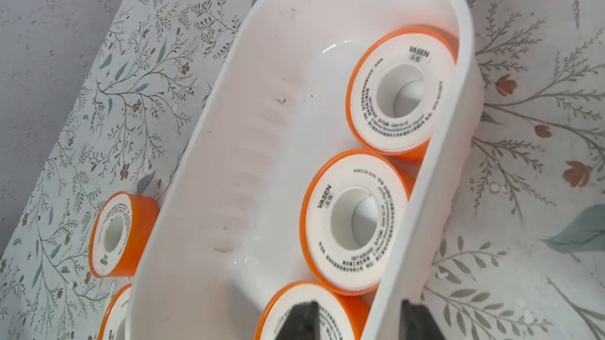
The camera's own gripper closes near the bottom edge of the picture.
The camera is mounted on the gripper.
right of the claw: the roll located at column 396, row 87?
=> yes
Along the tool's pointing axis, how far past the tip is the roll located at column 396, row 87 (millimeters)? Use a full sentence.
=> Depth-wise, along the approach, the roll located at column 396, row 87 lies in front of the fingers by 147 millimeters.
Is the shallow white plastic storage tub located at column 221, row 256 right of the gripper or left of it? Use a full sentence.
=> For alignment with the shallow white plastic storage tub located at column 221, row 256, the direction of travel is left.
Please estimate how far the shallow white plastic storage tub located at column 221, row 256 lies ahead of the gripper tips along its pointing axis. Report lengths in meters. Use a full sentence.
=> The shallow white plastic storage tub located at column 221, row 256 lies ahead of the gripper tips, along the gripper axis, by 0.132 meters.
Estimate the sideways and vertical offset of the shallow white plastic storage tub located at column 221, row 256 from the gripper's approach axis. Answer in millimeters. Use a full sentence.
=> To center the shallow white plastic storage tub located at column 221, row 256 on the tool axis, the gripper moves 99 millimeters left and 113 millimeters down.
